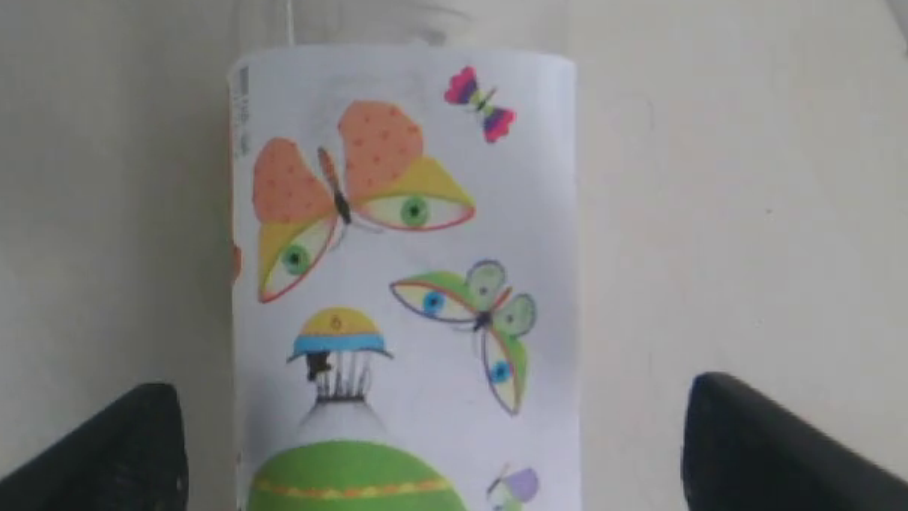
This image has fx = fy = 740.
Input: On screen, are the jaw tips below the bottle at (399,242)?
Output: yes
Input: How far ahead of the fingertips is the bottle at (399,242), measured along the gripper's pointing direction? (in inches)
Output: 0.2 inches
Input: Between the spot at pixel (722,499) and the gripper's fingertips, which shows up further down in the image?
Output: the spot at pixel (722,499)
